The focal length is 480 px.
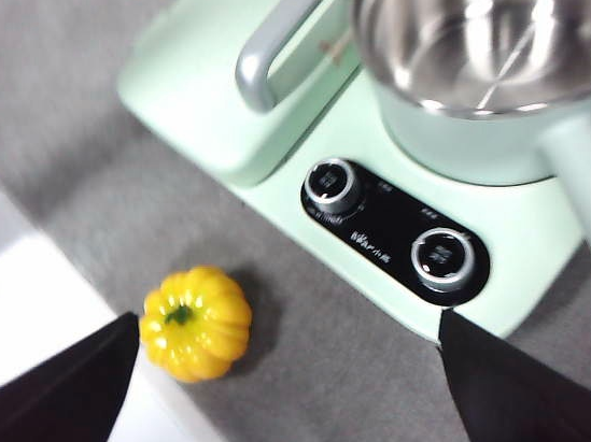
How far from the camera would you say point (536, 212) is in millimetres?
284

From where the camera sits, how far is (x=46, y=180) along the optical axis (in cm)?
51.0

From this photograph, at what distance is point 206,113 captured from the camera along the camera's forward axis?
1.149 ft

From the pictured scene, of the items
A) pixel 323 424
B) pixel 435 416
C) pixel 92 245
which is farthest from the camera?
pixel 92 245

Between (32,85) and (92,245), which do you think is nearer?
(92,245)

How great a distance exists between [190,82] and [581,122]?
10.27 inches

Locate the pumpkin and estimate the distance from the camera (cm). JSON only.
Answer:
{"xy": [195, 323], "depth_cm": 33.6}

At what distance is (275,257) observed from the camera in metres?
0.391

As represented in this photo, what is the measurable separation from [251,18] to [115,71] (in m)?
0.236

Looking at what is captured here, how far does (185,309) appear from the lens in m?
0.342

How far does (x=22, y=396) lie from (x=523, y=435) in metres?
0.086

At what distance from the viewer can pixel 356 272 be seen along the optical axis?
0.306m

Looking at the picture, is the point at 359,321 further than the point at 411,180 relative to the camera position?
Yes

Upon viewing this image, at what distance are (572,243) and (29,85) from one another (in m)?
0.588

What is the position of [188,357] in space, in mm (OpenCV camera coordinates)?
(-72, 93, 330)

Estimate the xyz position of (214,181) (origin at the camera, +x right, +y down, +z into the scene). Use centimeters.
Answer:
(-7.3, -3.6, 43.7)

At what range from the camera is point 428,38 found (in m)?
0.278

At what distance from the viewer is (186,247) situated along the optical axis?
0.422m
